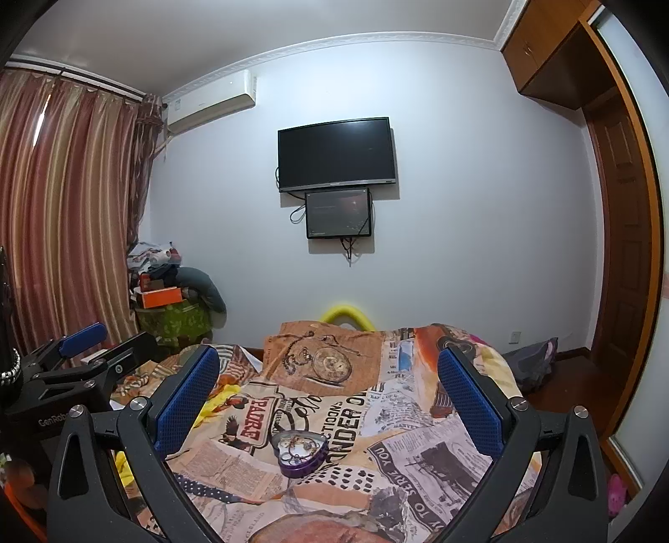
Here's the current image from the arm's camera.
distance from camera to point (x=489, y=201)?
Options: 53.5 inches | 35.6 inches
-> 53.5 inches
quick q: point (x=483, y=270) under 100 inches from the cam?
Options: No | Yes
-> Yes
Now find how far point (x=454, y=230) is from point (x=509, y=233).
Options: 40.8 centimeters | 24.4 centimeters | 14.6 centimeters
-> 40.8 centimeters
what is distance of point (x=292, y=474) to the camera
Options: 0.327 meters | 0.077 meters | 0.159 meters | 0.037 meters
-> 0.327 meters
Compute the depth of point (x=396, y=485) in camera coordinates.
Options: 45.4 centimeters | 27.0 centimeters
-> 27.0 centimeters
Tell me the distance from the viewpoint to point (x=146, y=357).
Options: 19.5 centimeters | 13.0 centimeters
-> 13.0 centimeters
